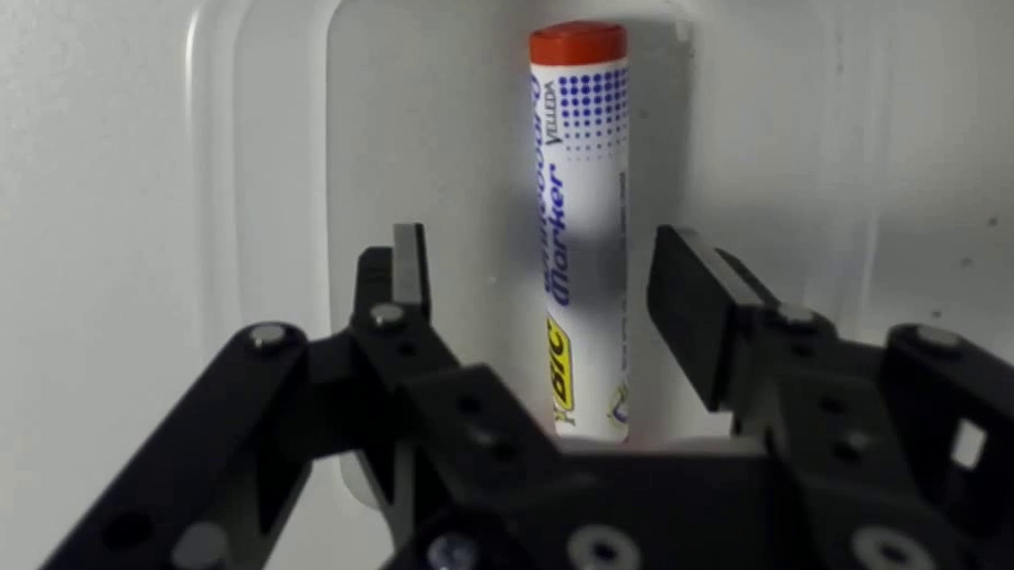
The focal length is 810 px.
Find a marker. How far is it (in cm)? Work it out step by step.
Pixel: (586, 148)
Edges: (540, 232), (627, 230)
Span in pixels = √((627 - 540)² + (232 - 230)²) = 87 px
Actual span ≈ 1.9 cm
Distance = focal length · actual span / span in pixels = 810 · 1.9 / 87 = 17.7 cm
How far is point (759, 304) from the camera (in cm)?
13.2
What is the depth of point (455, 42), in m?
0.182
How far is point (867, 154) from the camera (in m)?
0.186
